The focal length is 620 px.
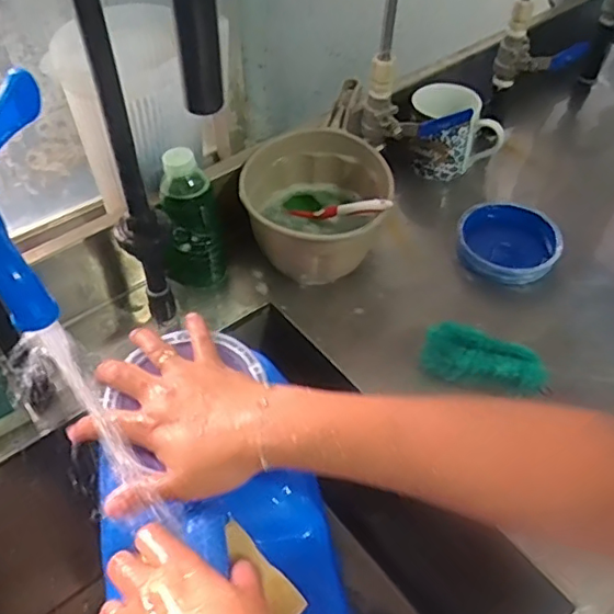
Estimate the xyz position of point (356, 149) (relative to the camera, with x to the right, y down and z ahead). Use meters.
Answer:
(0.060, -0.190, 0.745)

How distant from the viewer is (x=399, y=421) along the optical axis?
0.361 metres

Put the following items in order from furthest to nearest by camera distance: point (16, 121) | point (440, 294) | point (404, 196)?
1. point (404, 196)
2. point (440, 294)
3. point (16, 121)

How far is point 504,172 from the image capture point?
1228mm

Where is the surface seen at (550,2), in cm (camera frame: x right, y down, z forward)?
(43.5, -54.2, 109.7)

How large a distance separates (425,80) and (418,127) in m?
0.203

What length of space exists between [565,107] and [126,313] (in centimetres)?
82.1

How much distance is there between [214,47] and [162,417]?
23.3 cm

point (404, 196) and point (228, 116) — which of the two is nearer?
point (228, 116)

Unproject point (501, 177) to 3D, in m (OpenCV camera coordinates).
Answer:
(0.394, -0.263, 1.246)

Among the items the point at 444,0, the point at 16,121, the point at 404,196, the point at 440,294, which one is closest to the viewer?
the point at 16,121

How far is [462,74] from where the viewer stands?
2.900 feet

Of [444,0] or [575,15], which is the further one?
[444,0]

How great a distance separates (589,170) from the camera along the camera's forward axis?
101.1 cm

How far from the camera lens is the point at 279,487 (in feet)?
1.453

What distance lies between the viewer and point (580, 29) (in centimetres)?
102.9

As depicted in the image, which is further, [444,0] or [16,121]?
[444,0]

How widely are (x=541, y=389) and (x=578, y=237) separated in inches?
21.14

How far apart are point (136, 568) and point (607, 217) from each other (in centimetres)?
90.3

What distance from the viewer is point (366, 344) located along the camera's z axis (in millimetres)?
680

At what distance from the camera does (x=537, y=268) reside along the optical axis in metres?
0.730

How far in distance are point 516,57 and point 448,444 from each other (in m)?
0.651

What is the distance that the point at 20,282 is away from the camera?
0.271 m
